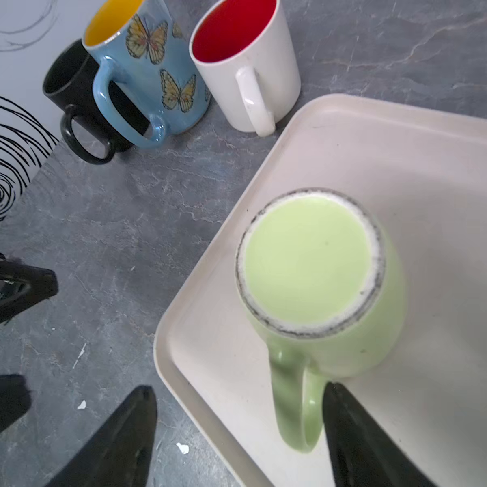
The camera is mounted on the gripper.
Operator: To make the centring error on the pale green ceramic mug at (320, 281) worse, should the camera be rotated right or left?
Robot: Left.
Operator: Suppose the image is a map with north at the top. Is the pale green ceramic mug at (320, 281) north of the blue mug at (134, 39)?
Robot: No.
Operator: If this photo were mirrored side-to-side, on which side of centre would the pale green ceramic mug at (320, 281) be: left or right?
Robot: Left.
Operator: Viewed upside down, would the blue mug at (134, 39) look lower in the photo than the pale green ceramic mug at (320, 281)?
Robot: Yes.
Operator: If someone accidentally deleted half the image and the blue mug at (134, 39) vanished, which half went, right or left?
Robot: Left.
